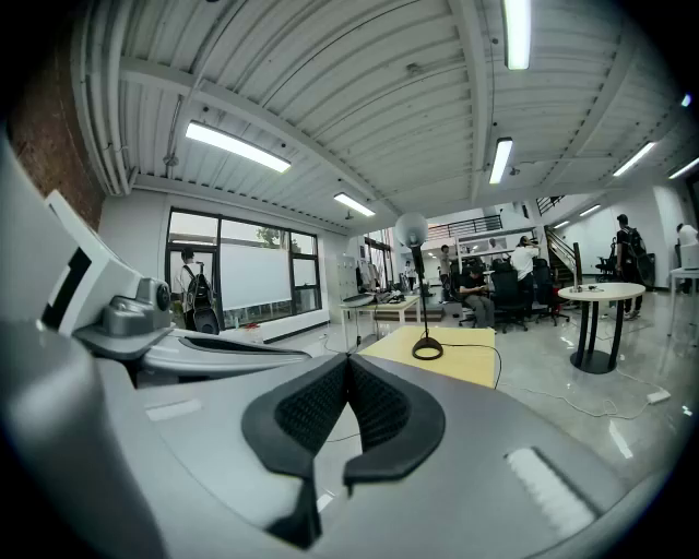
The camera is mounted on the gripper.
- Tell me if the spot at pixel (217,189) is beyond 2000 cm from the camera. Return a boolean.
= false
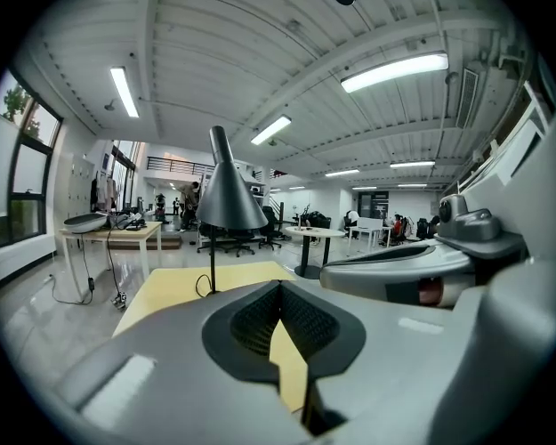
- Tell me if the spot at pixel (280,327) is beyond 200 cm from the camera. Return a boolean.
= false
